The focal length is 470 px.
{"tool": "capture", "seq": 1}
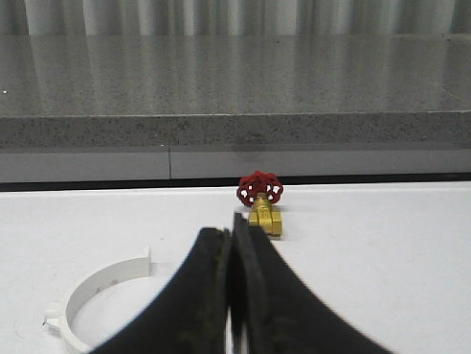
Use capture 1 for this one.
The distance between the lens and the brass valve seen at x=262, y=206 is 0.497m.
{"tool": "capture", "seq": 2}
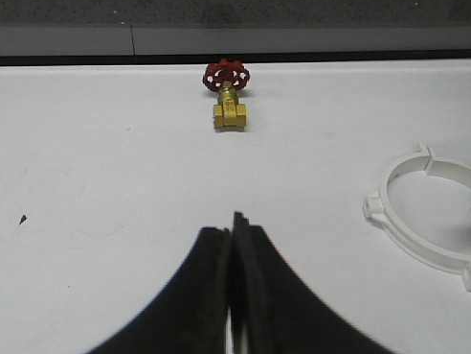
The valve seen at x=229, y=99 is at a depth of 0.488m.
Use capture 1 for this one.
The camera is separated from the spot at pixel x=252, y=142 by 0.570m.
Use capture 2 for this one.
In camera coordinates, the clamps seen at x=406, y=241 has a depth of 0.398m.
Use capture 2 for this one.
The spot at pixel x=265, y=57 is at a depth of 0.587m.
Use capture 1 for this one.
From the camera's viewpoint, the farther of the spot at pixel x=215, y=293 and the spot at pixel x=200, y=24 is the spot at pixel x=200, y=24.
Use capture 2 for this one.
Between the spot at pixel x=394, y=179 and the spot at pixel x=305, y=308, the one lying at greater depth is the spot at pixel x=394, y=179.
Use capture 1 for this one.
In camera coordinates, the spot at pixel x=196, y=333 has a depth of 0.072m.
